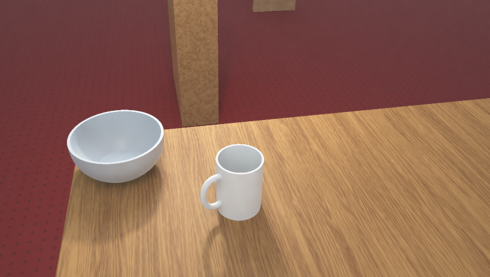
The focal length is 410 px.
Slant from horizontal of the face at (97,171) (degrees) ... 83
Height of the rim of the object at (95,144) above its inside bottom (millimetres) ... 70
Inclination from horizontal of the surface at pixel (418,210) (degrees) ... 0
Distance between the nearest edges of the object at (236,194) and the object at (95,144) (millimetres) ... 118
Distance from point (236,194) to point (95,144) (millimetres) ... 319
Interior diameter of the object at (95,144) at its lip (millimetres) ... 156
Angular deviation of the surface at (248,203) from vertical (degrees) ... 0
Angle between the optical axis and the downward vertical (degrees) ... 54
